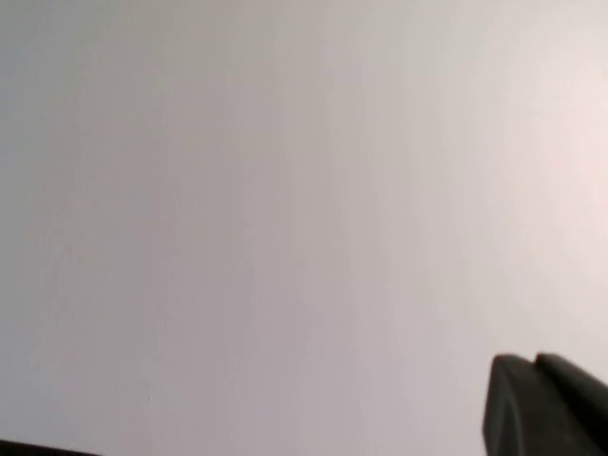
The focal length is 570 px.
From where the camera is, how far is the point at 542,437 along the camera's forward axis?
8.1 cm

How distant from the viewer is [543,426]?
3.33 inches

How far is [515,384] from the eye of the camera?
0.097 metres

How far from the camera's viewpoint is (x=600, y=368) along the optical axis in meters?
0.423

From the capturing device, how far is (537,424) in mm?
85

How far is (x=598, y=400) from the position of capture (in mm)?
92
